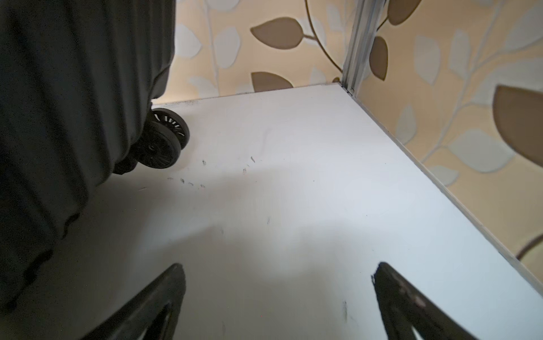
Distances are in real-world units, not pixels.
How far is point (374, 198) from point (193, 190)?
23.1 cm

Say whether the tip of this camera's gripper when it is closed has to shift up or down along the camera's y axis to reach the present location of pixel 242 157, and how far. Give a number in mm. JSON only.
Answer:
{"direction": "up", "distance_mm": 66}

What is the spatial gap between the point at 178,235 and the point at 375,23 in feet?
1.642

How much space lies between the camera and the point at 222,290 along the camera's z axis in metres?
0.174

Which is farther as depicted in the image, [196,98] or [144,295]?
[196,98]

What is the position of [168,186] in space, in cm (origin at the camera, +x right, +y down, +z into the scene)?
(-13.8, 2.3, 25.3)

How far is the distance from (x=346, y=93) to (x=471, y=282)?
363mm

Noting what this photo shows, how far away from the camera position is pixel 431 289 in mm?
171

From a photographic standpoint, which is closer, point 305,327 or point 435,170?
point 305,327

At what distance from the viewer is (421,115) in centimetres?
32.8

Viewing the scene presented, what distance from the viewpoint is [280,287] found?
175 millimetres

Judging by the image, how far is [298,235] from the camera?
20.7cm

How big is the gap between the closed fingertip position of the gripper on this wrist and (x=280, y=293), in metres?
0.094

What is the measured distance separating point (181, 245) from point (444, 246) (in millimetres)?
276

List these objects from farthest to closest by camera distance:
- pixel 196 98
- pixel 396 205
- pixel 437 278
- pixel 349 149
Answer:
pixel 196 98 > pixel 349 149 > pixel 396 205 > pixel 437 278

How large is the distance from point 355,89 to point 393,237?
370 millimetres

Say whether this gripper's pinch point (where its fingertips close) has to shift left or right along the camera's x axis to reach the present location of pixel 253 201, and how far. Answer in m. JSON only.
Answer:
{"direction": "left", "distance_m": 0.024}

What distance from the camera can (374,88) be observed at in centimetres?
42.2

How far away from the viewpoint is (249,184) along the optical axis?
0.254 m

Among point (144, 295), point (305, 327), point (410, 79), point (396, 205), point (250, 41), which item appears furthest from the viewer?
point (250, 41)

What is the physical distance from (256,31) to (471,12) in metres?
0.326

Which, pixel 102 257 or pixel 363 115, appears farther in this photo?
pixel 363 115

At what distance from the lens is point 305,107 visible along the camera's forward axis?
0.392 m

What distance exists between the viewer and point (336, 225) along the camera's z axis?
0.702 ft

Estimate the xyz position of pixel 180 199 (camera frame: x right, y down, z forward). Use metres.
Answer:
(-0.116, 0.036, 0.240)

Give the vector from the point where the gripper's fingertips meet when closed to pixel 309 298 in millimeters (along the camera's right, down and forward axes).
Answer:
(32, 57, 74)

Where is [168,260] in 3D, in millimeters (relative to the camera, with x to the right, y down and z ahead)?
(-106, 87, 192)
